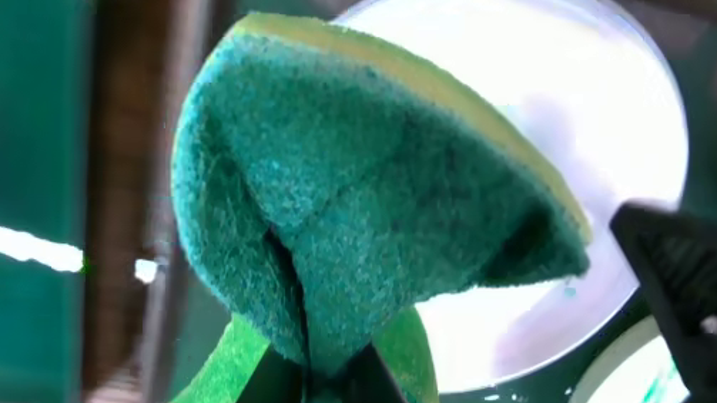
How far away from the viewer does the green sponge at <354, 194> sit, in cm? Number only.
6.9
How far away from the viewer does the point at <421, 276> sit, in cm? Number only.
7.5
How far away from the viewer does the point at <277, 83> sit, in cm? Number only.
6.0
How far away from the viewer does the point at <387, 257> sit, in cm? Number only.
7.3
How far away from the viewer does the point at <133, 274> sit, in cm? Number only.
21.0
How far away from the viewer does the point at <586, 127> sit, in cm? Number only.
20.7
